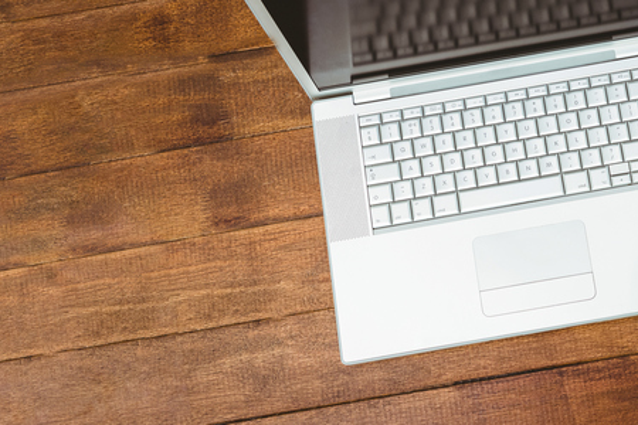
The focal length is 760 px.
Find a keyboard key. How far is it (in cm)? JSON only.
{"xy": [511, 193], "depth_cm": 69.9}
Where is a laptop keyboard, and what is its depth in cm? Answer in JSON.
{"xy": [512, 148], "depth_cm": 70.3}
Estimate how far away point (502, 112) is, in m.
0.711
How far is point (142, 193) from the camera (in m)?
0.784
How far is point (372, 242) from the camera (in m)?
0.714
